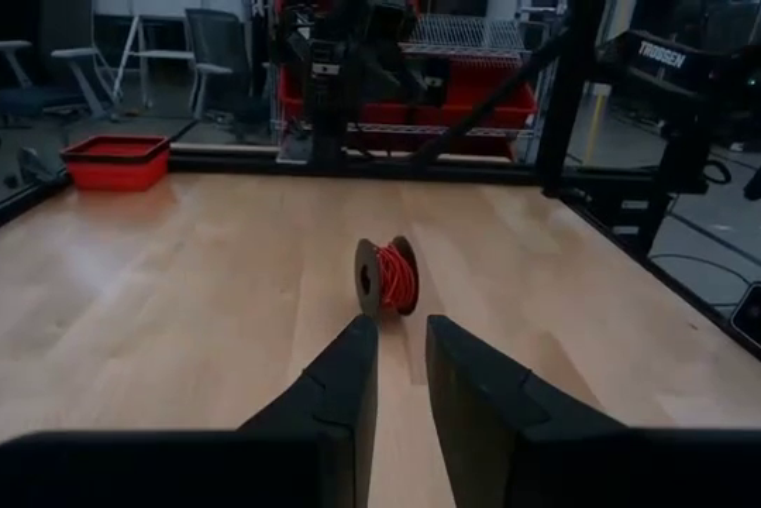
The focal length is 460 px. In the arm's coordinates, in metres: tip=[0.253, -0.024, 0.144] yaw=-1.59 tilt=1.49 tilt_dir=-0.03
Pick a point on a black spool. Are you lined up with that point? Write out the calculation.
Black spool: pixel (369, 277)
Where the gripper would land, going straight down: below the image
Gap right in the image ~ 0.004 m
Gap up in the image ~ 0.246 m
Image right, in the arm's axes = (cos(yaw), sin(yaw)) = (cos(-1.59), sin(-1.59)) = (-0.019, -1.000)
Image up, in the arm's axes = (-sin(yaw), cos(yaw)) = (1.000, -0.019)
Move = gap right * image right + gap up * image up = 0.004 * (-0.019, -1.000) + 0.246 * (1.000, -0.019) = (0.246, -0.009) m
Goal = tip + move = (0.253, -0.024) + (0.246, -0.009) = (0.499, -0.033) m
Distance to move = sqrt(0.246**2 + (-0.009)**2) = 0.246 m
Lined up (within 0.02 m)? 0.246 >= 0.02, so no
